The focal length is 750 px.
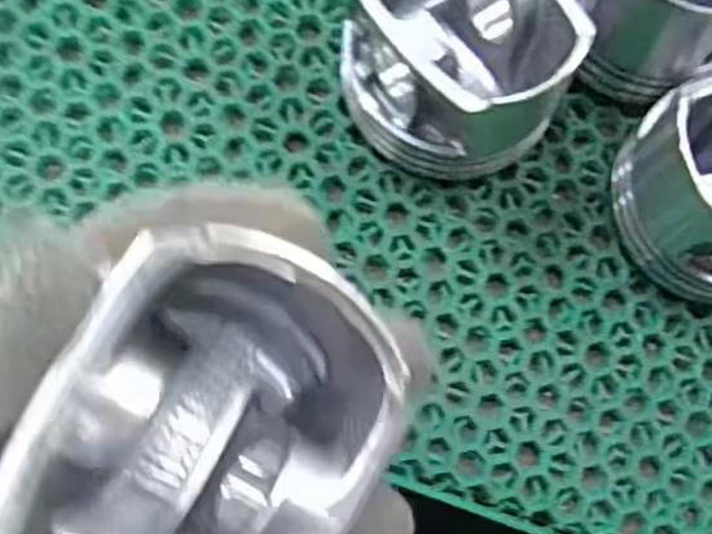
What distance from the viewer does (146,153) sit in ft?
0.889

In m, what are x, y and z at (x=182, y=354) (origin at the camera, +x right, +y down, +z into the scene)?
(-0.036, 0.020, 0.159)

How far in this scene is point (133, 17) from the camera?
11.29 inches

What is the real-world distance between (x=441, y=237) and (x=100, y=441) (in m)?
0.172

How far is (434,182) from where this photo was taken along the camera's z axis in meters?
0.277

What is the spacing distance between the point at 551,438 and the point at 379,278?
81 millimetres

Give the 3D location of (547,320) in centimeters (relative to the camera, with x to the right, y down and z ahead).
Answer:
(6.7, 2.1, 26.1)

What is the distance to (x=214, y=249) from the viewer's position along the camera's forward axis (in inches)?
4.93

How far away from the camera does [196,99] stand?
0.279 meters

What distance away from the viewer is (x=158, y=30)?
28.6cm

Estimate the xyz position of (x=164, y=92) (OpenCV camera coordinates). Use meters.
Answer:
(-0.065, -0.056, 0.279)

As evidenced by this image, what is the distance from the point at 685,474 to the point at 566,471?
4.3 cm

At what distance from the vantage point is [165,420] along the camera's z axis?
0.155 metres

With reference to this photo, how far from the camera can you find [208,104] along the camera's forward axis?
0.279m

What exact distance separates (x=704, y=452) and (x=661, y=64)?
0.442ft

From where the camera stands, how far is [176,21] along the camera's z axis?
0.288 metres
